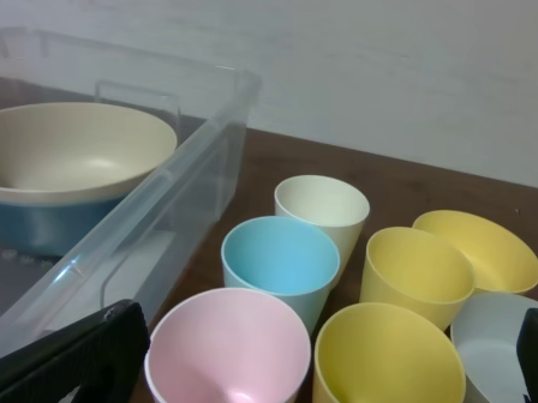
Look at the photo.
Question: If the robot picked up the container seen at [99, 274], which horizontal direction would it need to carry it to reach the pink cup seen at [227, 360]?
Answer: right

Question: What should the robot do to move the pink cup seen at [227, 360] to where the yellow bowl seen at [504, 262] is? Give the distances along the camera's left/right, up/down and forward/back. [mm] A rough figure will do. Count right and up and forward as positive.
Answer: (+240, +34, +153)

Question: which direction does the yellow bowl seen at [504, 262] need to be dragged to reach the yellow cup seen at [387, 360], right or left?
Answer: left

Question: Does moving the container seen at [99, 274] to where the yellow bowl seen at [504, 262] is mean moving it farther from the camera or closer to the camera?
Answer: farther

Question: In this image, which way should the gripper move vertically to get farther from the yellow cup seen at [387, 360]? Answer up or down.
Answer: up

